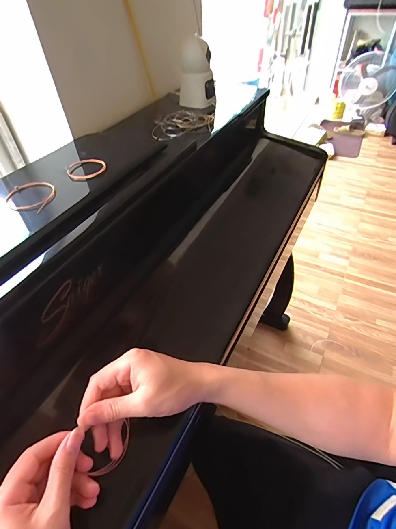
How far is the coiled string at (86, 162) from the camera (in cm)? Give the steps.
Edges: (68, 176), (105, 162)
Actual span ~ 6.0 cm
Span in pixels = sqrt((105 - 68)**2 + (176 - 162)**2) = 40 px
Focal length ~ 300 px
Depth = focal length * actual span / span in pixels = 300 * 6.0 / 40 = 45.0 cm
